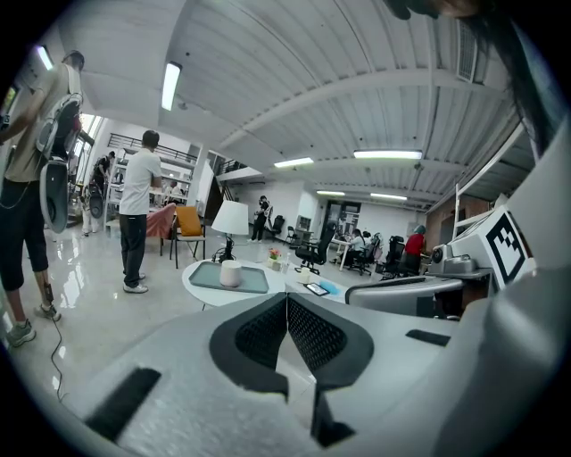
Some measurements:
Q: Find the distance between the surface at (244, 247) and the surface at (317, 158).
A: 323.5 cm.
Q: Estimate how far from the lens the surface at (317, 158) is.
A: 355.1 cm.
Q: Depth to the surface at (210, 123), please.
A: 246.9 cm.
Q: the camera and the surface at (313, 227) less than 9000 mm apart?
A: Yes.
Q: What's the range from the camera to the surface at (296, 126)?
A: 234.4 cm.
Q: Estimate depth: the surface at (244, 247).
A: 353.0 cm.
